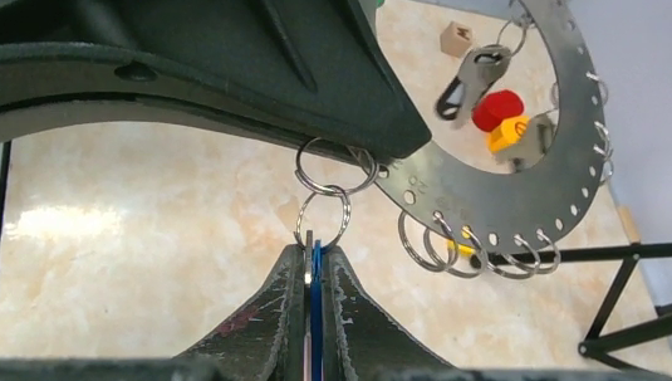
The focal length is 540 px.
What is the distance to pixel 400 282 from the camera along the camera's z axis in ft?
1.76

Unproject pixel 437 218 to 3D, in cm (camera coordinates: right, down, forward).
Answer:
(3.0, 0.8, 16.3)

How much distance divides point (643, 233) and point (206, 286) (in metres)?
0.58

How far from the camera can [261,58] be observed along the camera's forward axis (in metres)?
0.14

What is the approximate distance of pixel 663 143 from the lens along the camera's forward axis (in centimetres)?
70.2

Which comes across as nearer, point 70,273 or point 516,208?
point 516,208

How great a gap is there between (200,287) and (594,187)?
344mm

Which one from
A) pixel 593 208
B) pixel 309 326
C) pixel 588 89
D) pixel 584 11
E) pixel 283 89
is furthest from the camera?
pixel 584 11

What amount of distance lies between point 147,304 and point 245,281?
0.08 m

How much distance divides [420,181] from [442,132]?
50.8cm

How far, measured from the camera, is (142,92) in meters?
0.13

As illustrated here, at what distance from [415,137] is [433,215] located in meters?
0.03

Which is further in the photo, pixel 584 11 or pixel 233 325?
pixel 584 11

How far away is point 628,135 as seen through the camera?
2.454ft

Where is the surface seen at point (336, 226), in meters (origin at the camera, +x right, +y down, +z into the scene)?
(0.000, 0.036, 0.537)

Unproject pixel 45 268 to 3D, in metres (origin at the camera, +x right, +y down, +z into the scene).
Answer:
(-0.226, 0.061, 0.418)

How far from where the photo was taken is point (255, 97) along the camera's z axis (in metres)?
0.14

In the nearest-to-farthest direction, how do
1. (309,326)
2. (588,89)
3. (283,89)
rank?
(309,326) → (283,89) → (588,89)

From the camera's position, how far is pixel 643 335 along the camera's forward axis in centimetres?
52.9

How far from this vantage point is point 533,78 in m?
0.78

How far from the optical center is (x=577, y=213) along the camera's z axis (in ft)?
0.63

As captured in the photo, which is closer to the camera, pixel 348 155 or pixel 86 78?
pixel 86 78

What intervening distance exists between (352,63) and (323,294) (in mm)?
70
